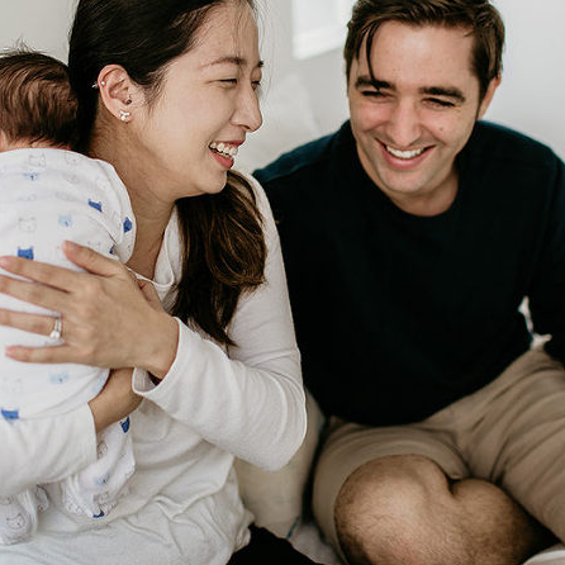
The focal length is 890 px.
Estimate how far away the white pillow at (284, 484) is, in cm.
157.2
